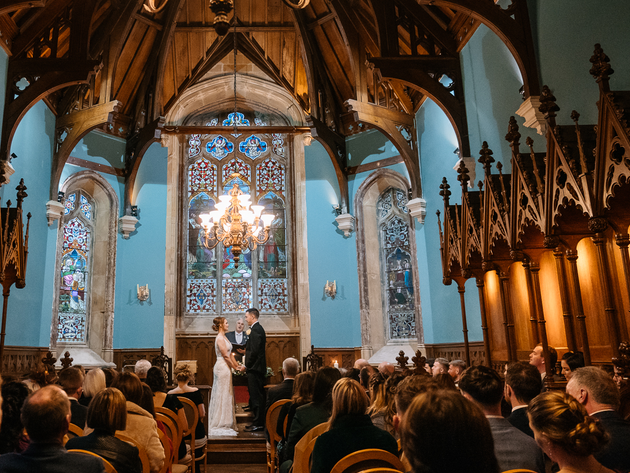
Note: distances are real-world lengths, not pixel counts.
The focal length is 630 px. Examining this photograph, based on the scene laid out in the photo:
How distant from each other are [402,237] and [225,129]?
487 cm

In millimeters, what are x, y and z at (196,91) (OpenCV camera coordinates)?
(-2902, -3541, 15123)

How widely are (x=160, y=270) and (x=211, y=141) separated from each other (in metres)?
3.50

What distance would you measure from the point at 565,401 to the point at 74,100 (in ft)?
38.4

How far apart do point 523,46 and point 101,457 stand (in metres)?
7.10

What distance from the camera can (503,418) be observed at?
3006 millimetres

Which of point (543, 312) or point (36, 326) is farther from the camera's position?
point (36, 326)

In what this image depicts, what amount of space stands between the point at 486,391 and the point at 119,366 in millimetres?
11531

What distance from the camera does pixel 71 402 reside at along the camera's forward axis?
411cm

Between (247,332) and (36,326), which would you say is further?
(247,332)

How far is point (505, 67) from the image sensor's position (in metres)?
9.02

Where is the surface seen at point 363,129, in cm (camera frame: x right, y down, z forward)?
(109, -241, 1433)

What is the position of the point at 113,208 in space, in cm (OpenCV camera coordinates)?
(-452, -61, 1385)

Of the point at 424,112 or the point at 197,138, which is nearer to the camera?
the point at 424,112

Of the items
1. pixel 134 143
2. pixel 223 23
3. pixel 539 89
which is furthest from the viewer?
pixel 134 143

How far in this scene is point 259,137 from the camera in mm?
15464

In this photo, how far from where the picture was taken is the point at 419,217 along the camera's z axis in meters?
12.9

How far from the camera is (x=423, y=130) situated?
12.4 metres

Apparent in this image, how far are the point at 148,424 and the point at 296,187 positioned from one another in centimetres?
1132

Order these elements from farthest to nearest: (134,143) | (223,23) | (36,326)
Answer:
(134,143) → (36,326) → (223,23)

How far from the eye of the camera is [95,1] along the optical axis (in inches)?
372

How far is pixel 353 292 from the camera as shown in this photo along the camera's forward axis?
14.1 meters

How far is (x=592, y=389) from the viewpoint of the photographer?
9.73 ft
